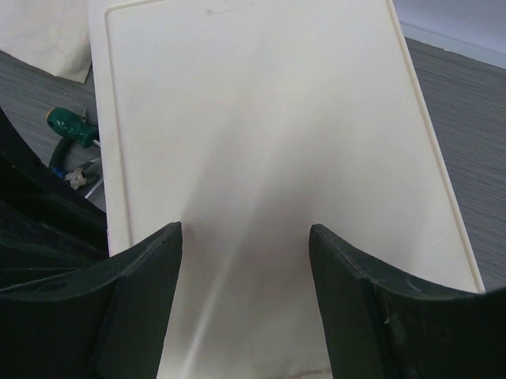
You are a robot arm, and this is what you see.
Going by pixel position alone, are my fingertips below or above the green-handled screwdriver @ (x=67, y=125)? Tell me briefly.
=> The fingertips appear below the green-handled screwdriver @ (x=67, y=125) in the camera image.
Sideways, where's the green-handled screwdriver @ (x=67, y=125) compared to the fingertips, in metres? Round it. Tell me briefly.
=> The side-to-side move that centers the gripper on the green-handled screwdriver @ (x=67, y=125) is 0.23 m left.
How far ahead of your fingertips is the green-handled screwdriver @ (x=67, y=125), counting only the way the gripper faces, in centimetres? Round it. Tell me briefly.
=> The approach-axis offset between the TCP and the green-handled screwdriver @ (x=67, y=125) is 23 cm.
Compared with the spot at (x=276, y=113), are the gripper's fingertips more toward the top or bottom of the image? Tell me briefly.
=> The gripper's fingertips are nearer the bottom of the image than the spot at (x=276, y=113).
